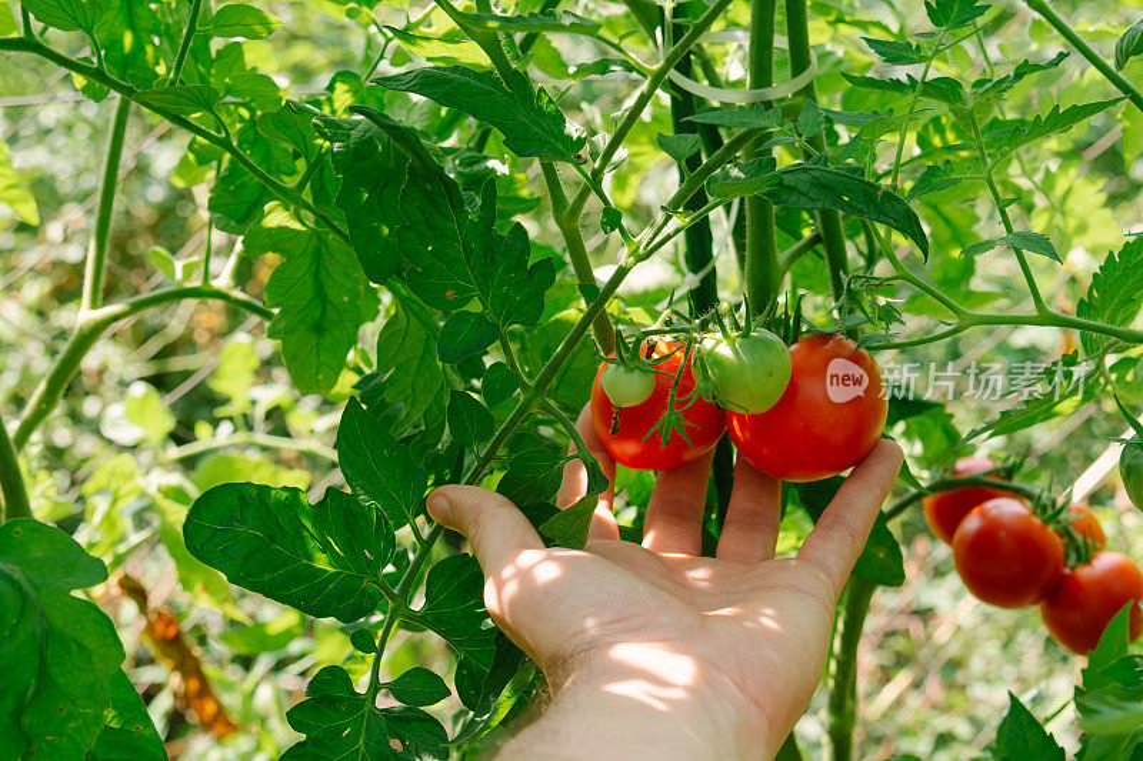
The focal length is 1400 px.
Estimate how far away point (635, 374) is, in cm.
40.7
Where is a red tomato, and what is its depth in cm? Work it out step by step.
Position in the image: (816, 413)
Opposite edges: (759, 469), (872, 359)
Span in the image = sqrt((872 - 759)^2 + (469 - 359)^2) = 158 px
Real span: about 4.8 cm
Distance = focal length * real span / span in the image = 1400 * 4.8 / 158 = 42.5 cm
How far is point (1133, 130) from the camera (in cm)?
49.2
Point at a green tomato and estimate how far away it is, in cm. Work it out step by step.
Position in the image: (747, 370)
Opposite edges: (702, 361), (789, 379)
Span in the image = sqrt((789 - 702)^2 + (379 - 361)^2) = 89 px
Real span: about 2.5 cm
Distance = focal length * real span / span in the image = 1400 * 2.5 / 89 = 39.3 cm
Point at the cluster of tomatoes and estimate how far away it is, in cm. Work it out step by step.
Position in the image: (746, 401)
Opposite edges: (592, 404), (886, 404)
Span in the image = 886 - 592 = 294 px
Real span: about 9.0 cm
Distance = focal length * real span / span in the image = 1400 * 9.0 / 294 = 42.9 cm
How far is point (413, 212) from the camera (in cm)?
38.4
